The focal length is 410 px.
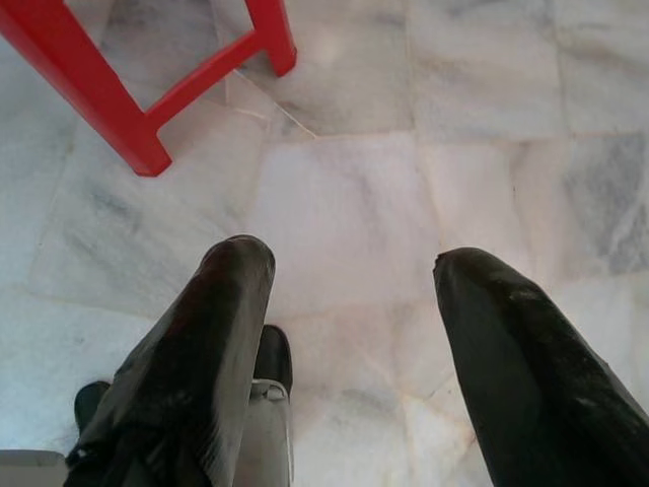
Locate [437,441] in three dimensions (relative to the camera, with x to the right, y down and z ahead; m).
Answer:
(0.175, 0.316, 0.632)

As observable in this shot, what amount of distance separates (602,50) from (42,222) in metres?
1.035

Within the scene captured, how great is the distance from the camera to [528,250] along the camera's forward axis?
693mm

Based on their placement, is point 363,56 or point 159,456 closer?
point 159,456

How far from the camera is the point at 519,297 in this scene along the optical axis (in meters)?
0.072

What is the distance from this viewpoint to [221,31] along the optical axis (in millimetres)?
696

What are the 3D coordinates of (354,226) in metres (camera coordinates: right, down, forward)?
(0.049, -0.017, 0.670)

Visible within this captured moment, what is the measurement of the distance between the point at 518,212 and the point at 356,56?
1.280ft

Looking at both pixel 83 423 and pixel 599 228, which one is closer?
pixel 83 423

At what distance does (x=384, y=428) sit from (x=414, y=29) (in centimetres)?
67.5

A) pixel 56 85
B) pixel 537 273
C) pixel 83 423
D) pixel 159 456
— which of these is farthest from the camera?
pixel 537 273

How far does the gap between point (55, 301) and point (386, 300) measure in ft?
1.691

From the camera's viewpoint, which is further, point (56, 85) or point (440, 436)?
point (440, 436)

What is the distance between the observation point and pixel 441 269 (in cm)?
9.9

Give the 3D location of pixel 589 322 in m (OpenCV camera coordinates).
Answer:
(0.447, 0.143, 0.687)

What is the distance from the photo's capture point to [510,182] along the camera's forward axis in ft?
2.342

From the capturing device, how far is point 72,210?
2.132ft

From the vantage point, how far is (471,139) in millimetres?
715

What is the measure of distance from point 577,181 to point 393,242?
36.0 centimetres

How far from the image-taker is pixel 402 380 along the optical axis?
639mm

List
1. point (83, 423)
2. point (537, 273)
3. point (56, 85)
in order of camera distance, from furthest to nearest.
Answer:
point (537, 273) > point (83, 423) > point (56, 85)

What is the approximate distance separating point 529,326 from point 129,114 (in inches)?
21.84

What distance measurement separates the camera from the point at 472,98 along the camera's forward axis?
2.383 ft
